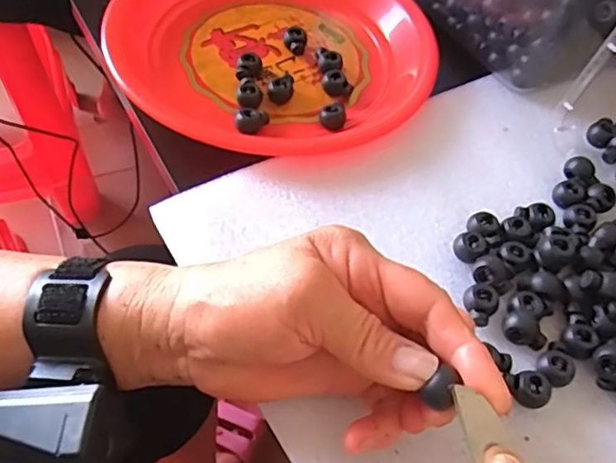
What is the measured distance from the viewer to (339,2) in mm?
478

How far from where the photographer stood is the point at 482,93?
433mm

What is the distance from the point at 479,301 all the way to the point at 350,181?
4.11 inches

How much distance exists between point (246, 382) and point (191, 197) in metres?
0.127

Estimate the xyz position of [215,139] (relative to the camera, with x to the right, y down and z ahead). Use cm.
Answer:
(-5.6, -5.6, 35.5)

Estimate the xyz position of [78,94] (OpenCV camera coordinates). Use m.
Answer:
(-0.545, -0.325, 1.384)

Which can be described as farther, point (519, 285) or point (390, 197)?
point (390, 197)

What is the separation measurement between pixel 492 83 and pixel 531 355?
0.706ft

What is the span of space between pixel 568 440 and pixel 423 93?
0.225 metres

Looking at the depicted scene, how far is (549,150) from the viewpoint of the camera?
399 mm

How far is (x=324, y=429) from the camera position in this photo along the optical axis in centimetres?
27.7

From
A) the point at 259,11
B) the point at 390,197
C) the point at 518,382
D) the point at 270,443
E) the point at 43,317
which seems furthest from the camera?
the point at 270,443

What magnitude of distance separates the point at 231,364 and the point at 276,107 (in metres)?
0.211

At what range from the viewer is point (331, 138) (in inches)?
14.66

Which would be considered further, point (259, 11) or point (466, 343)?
point (259, 11)

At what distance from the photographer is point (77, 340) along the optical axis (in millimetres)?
261

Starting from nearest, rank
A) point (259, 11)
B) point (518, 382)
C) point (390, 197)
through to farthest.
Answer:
point (518, 382) → point (390, 197) → point (259, 11)

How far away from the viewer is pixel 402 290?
24.8cm

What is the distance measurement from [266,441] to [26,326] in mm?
769

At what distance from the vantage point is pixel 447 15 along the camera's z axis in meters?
0.463

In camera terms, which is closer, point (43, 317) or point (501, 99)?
point (43, 317)

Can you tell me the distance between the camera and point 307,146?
369 millimetres

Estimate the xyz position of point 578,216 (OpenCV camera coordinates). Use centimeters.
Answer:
(16.0, -0.9, 36.0)
